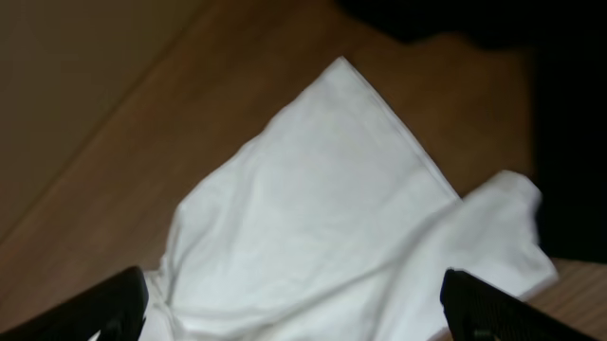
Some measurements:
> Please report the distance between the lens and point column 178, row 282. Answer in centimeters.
Approximately 40.8 centimeters
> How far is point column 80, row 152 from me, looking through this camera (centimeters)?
Approximately 52.9 centimeters
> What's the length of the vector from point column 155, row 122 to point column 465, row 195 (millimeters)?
Approximately 441 millimeters
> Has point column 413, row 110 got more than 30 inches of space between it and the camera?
No
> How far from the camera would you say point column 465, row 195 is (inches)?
Approximately 12.4 inches
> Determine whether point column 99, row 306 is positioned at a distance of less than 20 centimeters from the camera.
Yes
